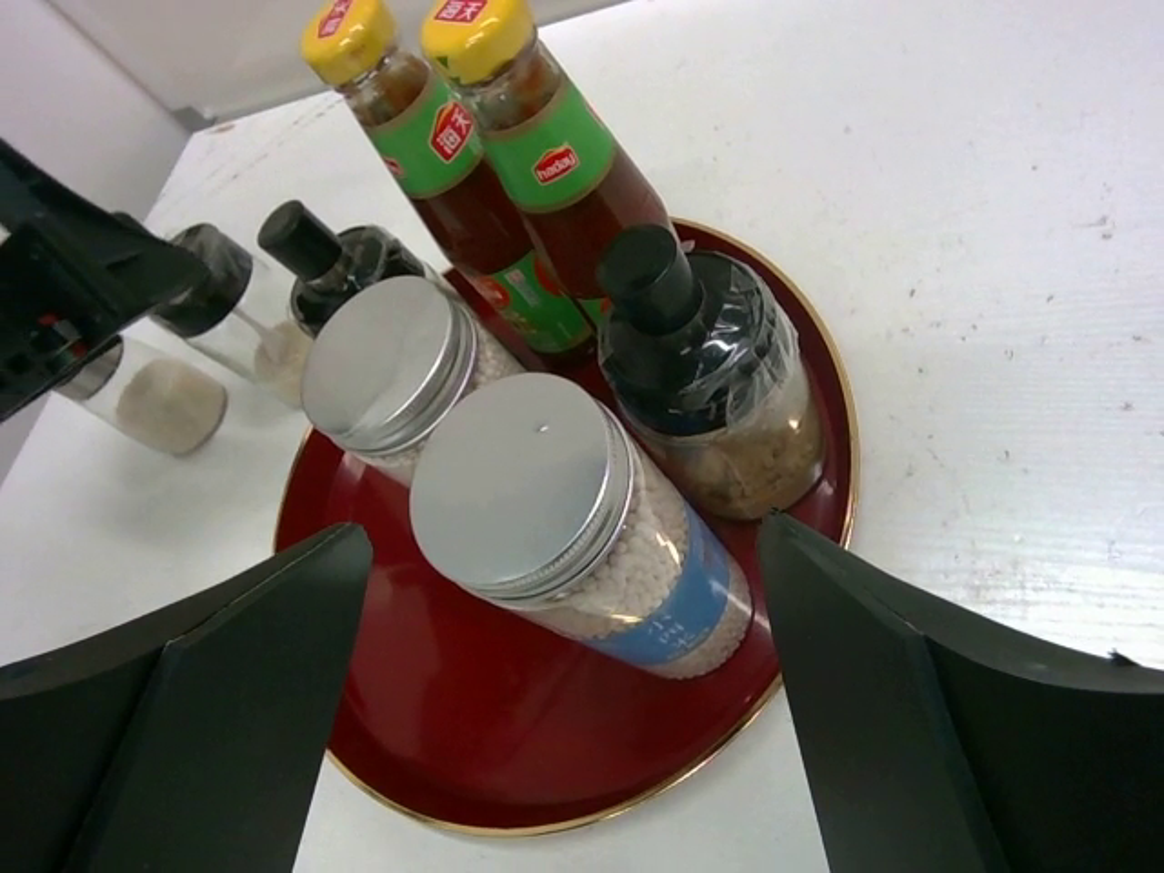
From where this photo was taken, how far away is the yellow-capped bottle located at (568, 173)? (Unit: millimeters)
233mm
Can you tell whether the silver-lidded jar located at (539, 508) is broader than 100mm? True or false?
false
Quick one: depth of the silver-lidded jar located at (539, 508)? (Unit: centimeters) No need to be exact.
17cm
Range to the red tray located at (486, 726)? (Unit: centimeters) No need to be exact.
31cm
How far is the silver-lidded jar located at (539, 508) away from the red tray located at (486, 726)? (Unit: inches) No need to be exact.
7in
